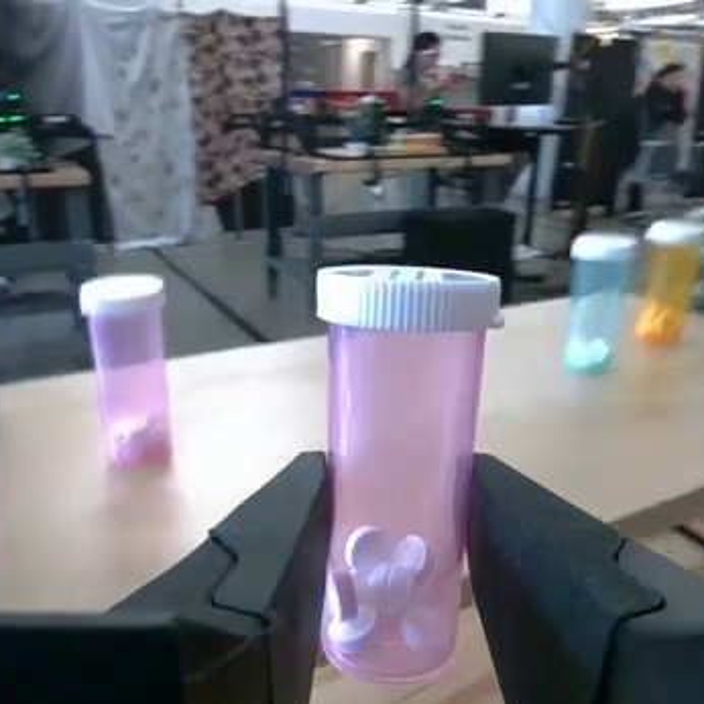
Q1. In the picture, is moving to the orange bottle seen at (x=670, y=279) from the centre a move away from or towards the left edge?
A1. away from

Q2. A caption banner slides in from one edge of the photo. From which edge, bottom or top, must it come to cover the pale green bottle seen at (x=601, y=302) before the upright pink bottle seen at (x=401, y=468)?
A2. top

Q3. One person says the pale green bottle seen at (x=601, y=302) is left of the upright pink bottle seen at (x=401, y=468) in the camera view; another says right. Which word did the correct person use: right or left?
A3. right

Q4. Which of the orange bottle seen at (x=670, y=279) or the upright pink bottle seen at (x=401, y=468) could the wrist camera touch with a longer straight move?
A4. the orange bottle

Q5. Which way, left or right in the camera's view, would the upright pink bottle seen at (x=401, y=468) move if kicked on the side turned away from the pale green bottle seen at (x=601, y=302)?
A5. right

Q6. Compared with the upright pink bottle seen at (x=401, y=468), does the pale green bottle seen at (x=601, y=302) need the focus ring turned more toward minimum focus?
A6. no

